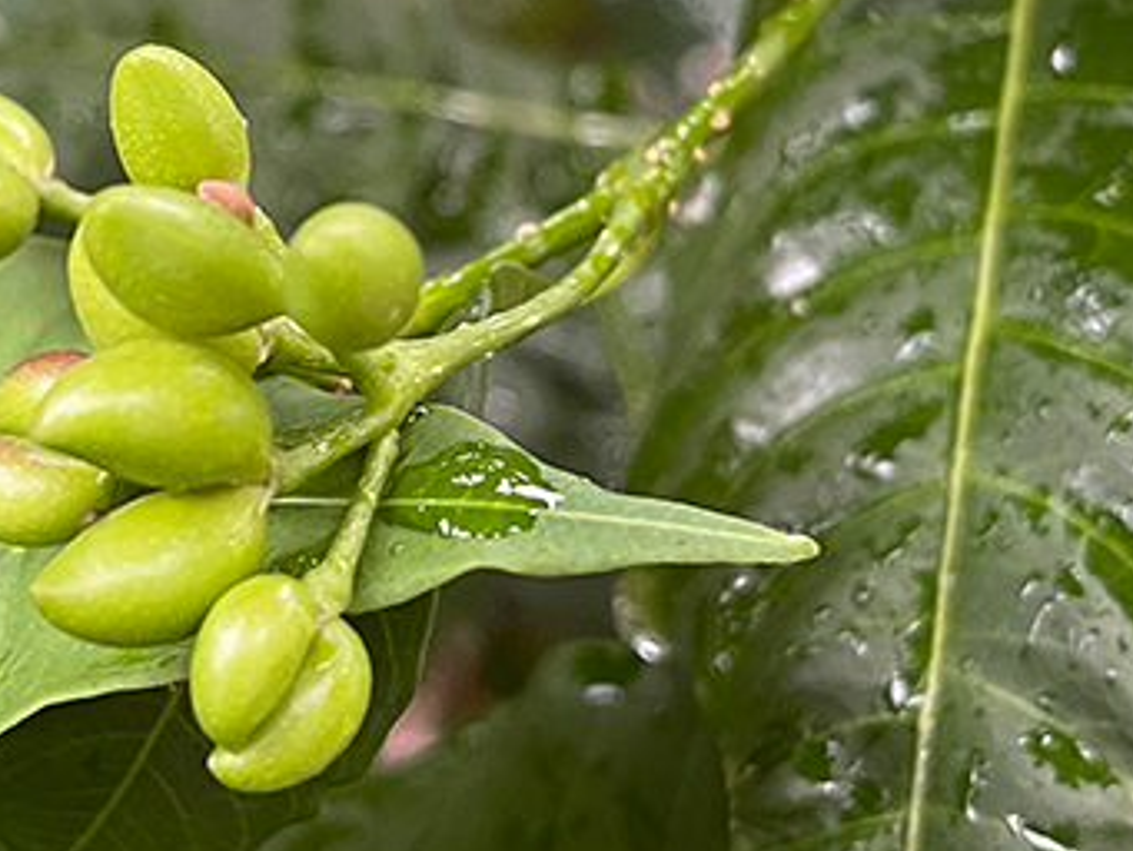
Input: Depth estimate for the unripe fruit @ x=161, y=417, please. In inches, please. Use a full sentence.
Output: The estimated depth of the unripe fruit @ x=161, y=417 from the camera is 5.3 inches.
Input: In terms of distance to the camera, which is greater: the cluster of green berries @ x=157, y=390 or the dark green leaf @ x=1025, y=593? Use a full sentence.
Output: From the camera's viewpoint, the farther of the cluster of green berries @ x=157, y=390 and the dark green leaf @ x=1025, y=593 is the dark green leaf.
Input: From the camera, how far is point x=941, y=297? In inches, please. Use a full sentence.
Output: In camera coordinates, point x=941, y=297 has a depth of 7.2 inches.
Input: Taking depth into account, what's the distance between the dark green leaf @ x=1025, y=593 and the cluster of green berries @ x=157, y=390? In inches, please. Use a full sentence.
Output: The vector from the dark green leaf @ x=1025, y=593 to the cluster of green berries @ x=157, y=390 has a length of 2.4 inches.
